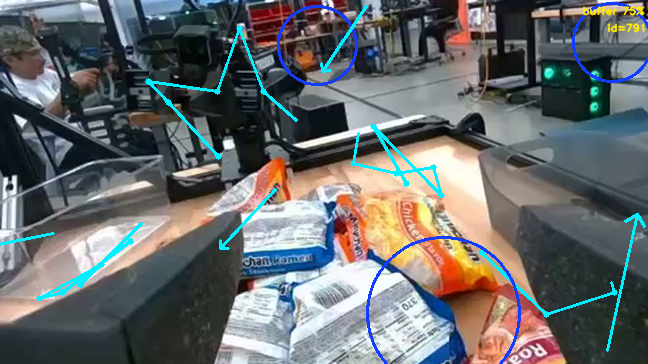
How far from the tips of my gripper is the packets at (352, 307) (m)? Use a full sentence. Measured from the fingertips, the packets at (352, 307) is 0.217 m away.
